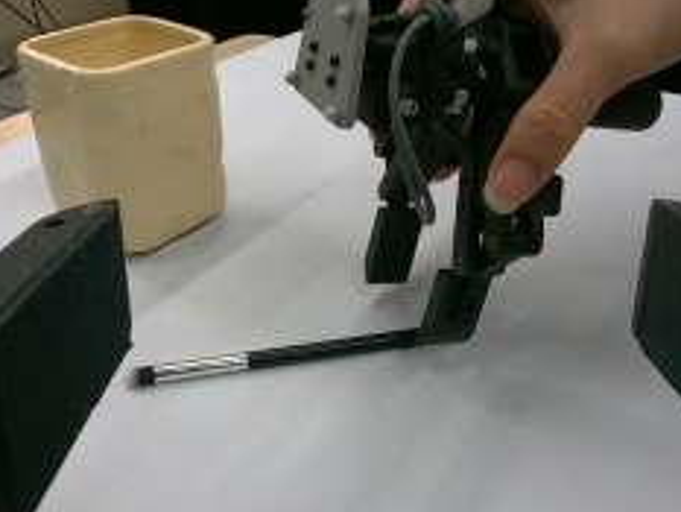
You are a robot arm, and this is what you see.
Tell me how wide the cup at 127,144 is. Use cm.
roughly 9.9 cm

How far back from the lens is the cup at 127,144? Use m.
roughly 0.314 m

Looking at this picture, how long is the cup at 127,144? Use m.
roughly 0.140 m

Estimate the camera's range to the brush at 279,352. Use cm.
roughly 28.5 cm

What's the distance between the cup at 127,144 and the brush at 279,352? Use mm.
roughly 126 mm

